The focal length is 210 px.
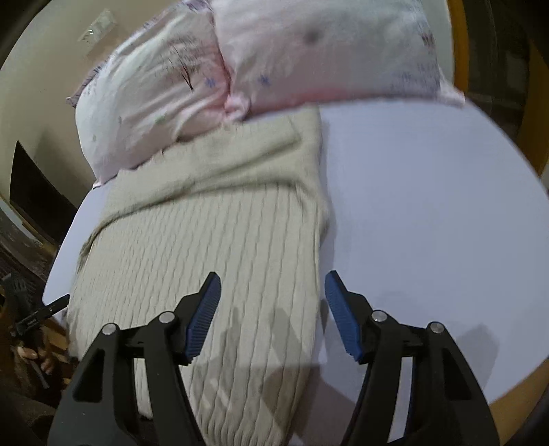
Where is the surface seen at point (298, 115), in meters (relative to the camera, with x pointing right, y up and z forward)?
(0.039, 0.179, 0.309)

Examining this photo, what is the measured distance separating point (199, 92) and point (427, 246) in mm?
440

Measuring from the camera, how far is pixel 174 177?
0.31 metres

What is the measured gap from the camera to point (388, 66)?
23.3cm

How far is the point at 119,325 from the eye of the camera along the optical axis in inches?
7.11

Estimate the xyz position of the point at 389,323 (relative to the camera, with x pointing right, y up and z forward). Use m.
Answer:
(0.045, -0.039, 0.068)

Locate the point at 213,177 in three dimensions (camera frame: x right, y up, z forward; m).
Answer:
(-0.078, 0.061, 0.258)

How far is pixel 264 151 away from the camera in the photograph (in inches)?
9.75

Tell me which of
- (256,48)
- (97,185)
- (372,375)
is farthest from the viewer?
(97,185)

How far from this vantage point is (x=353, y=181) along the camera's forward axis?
0.673 feet

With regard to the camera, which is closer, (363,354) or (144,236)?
(363,354)

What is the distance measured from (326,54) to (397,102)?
14.9 cm

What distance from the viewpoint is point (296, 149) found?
24.5cm

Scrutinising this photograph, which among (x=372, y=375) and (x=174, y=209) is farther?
(x=174, y=209)

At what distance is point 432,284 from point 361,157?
160 mm

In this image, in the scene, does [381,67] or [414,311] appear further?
[381,67]

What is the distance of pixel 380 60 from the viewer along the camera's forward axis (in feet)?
0.75

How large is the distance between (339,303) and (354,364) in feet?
0.22

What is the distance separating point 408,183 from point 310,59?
24.5cm

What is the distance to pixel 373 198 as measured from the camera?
0.18 meters

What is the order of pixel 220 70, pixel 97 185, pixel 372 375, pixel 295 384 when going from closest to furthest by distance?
pixel 372 375 < pixel 295 384 < pixel 220 70 < pixel 97 185

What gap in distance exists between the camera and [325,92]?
0.31m

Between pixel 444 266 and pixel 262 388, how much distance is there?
0.548 ft
